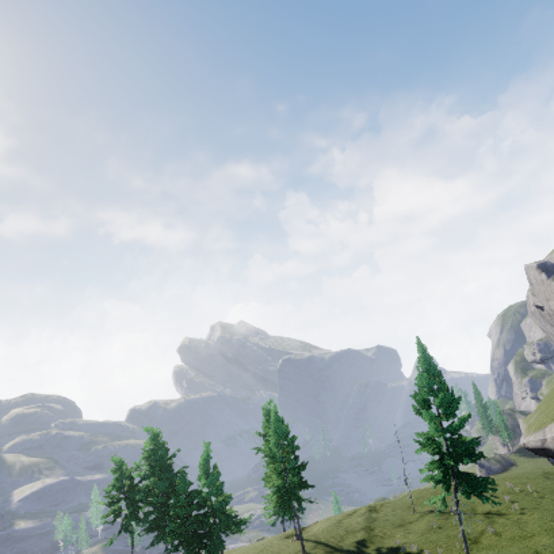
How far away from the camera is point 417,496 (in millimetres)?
48256

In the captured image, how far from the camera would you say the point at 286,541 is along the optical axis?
44.8 meters

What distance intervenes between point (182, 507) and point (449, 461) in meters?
22.6

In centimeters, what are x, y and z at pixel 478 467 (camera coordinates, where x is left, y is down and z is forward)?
(-3572, 3359, 7421)

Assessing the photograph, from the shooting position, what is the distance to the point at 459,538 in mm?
35388

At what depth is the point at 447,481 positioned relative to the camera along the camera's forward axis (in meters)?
28.9

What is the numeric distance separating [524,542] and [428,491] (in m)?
17.2

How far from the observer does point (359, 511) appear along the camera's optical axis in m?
48.4

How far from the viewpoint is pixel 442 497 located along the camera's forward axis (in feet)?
93.6

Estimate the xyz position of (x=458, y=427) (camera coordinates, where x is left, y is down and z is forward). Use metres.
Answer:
(-12.15, 9.99, 28.10)

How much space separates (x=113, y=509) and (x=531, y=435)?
50055 mm

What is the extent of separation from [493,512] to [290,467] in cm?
1889

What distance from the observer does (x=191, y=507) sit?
3695 centimetres

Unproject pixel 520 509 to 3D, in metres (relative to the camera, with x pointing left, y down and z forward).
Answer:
(-21.66, 20.61, 37.09)

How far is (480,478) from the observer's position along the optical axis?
26912 millimetres

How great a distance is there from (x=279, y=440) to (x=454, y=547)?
17.1 m

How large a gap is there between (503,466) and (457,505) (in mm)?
56212

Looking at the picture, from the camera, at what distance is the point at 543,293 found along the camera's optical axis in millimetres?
74849
